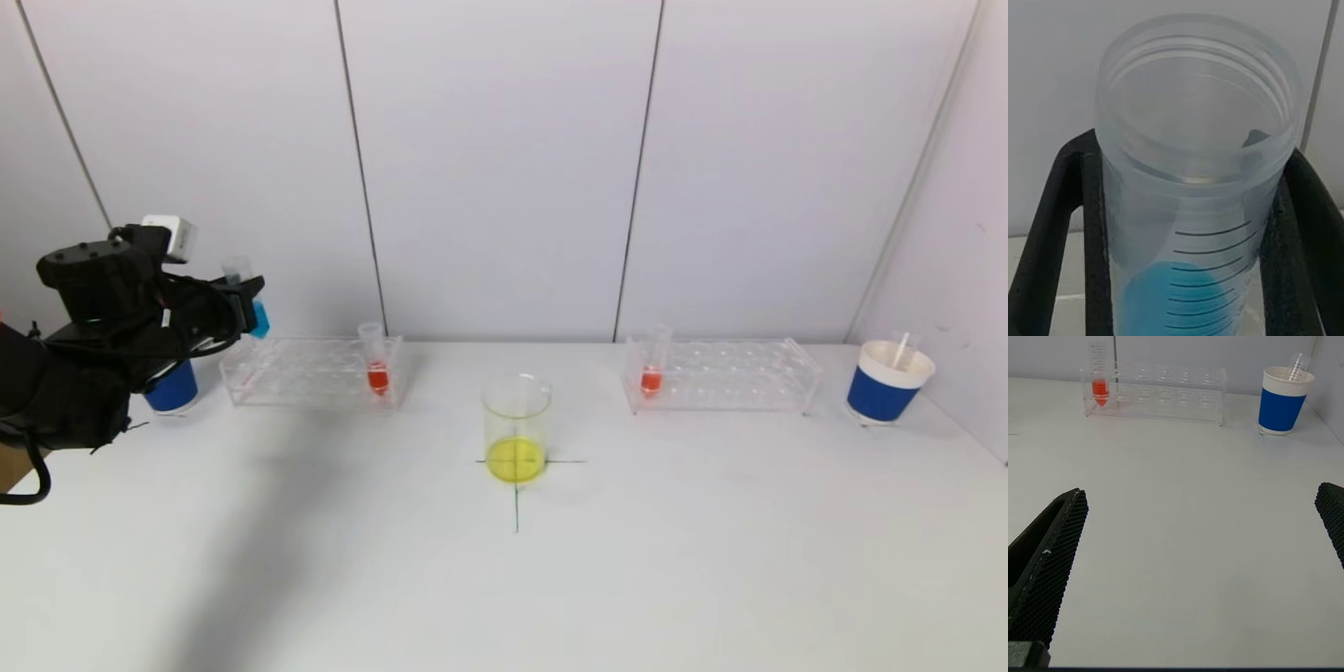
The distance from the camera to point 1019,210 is 36.2 cm.
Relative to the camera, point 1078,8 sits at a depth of 28.6 cm.
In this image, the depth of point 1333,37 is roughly 32.2 cm.
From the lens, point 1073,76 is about 30.9 cm away.
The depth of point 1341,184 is 39.1 cm.
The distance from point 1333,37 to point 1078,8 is 12.7 cm.
